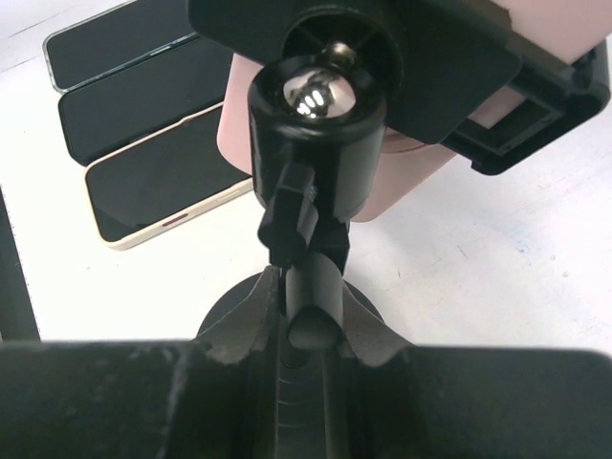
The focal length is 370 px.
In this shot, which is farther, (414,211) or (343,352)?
(414,211)

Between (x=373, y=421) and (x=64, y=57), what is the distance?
1.291 feet

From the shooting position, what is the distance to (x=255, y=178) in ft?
0.282

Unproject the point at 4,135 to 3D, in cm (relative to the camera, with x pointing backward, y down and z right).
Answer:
(-30.8, -8.3, -25.2)

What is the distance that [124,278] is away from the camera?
25.3 cm

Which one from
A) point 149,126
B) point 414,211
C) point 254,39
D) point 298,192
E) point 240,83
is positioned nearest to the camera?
point 298,192

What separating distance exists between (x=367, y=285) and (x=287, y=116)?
18.2 cm

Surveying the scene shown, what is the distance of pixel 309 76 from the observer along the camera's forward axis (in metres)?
0.073

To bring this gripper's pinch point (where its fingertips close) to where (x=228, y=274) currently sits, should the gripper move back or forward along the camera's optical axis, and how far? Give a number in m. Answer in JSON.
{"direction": "forward", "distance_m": 0.098}

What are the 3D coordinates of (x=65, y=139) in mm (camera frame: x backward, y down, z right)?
(-287, -74, -187)

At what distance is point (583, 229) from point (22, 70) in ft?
1.533

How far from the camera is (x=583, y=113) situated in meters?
0.086

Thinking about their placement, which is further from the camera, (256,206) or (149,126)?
(149,126)

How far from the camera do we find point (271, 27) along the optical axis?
8.6 cm

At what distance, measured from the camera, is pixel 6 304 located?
255mm

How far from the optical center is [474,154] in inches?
4.22

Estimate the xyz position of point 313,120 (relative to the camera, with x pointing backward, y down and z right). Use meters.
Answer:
(-0.070, -0.021, 0.001)

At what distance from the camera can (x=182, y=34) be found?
12.47 inches

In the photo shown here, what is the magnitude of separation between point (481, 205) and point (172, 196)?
21.2 centimetres

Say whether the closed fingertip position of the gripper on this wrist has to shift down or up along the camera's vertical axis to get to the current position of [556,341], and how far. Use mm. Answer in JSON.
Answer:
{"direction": "down", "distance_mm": 45}

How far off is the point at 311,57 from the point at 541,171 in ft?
0.789

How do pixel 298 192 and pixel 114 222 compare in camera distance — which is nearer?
pixel 298 192

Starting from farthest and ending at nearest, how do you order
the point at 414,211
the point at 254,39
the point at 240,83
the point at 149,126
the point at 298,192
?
the point at 149,126
the point at 414,211
the point at 240,83
the point at 254,39
the point at 298,192

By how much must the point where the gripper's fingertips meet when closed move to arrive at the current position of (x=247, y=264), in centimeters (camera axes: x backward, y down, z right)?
(-10.0, 0.2, -3.9)

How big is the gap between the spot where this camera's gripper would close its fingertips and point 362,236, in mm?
108

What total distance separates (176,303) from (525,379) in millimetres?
239

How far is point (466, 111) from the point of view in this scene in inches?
3.55
